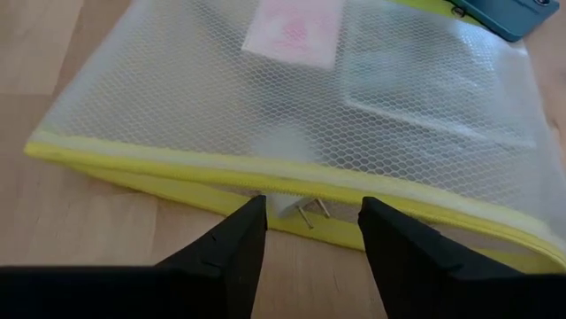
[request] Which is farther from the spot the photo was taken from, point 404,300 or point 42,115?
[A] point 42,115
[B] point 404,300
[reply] A
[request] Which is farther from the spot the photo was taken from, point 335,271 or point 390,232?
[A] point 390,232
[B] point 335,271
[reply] B
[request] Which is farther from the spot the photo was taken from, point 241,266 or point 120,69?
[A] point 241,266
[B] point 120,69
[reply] B
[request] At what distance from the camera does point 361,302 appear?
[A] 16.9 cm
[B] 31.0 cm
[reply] A
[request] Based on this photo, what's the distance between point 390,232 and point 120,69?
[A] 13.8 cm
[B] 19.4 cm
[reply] B
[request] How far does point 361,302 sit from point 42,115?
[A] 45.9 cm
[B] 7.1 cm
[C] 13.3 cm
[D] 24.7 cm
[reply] D
